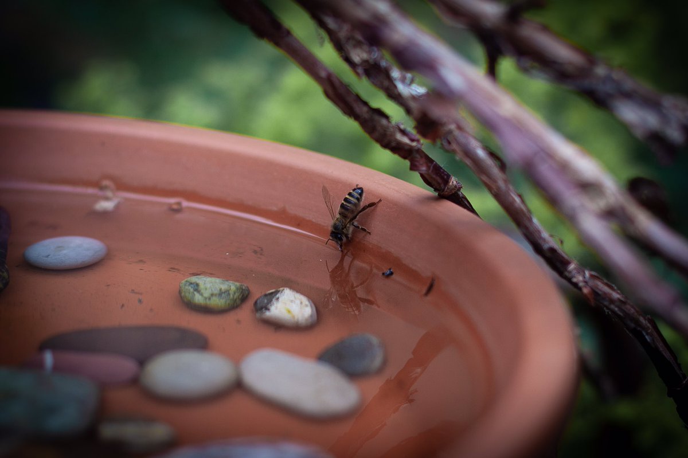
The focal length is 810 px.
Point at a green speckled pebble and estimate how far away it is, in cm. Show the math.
Position in the image: (212, 293)
Edges: (179, 292), (247, 296)
Apparent span = sqrt((247 - 179)^2 + (296 - 292)^2) = 68 px
Real span: about 1.3 cm
Depth = focal length * real span / apparent span = 810 * 1.3 / 68 = 15.5 cm
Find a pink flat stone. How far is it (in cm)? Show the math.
Position in the image: (86, 365)
Edges: (26, 360), (139, 371)
Apparent span = sqrt((139 - 26)^2 + (371 - 360)^2) = 114 px
Real span: about 1.9 cm
Depth = focal length * real span / apparent span = 810 * 1.9 / 114 = 13.5 cm
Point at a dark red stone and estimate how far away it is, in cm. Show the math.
Position in the image: (128, 341)
Edges: (41, 343), (206, 338)
Apparent span = sqrt((206 - 41)^2 + (343 - 338)^2) = 165 px
Real span: about 2.9 cm
Depth = focal length * real span / apparent span = 810 * 2.9 / 165 = 14.2 cm
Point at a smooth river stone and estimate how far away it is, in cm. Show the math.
Position in the image: (248, 450)
Edges: (156, 457), (331, 454)
Apparent span = sqrt((331 - 156)^2 + (457 - 454)^2) = 175 px
Real span: about 2.5 cm
Depth = focal length * real span / apparent span = 810 * 2.5 / 175 = 11.6 cm
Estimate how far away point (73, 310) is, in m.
0.147
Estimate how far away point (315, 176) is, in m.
0.188
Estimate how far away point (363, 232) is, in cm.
17.6
